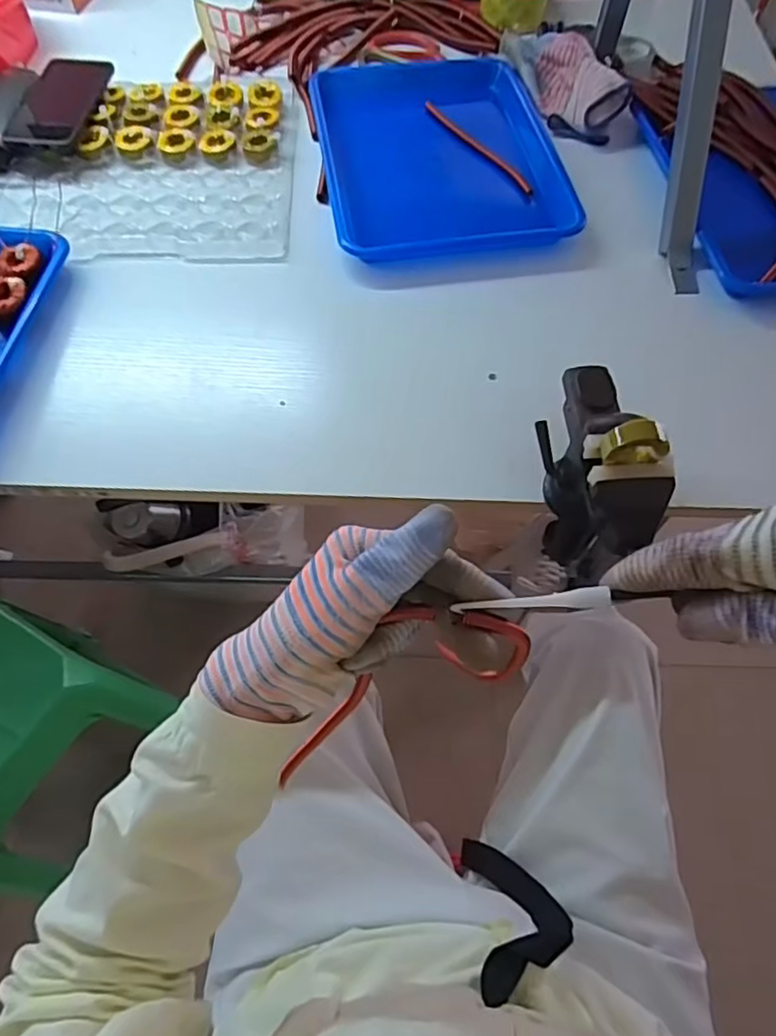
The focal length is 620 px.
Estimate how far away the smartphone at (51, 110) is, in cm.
69.2
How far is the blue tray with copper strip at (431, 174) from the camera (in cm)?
69.8
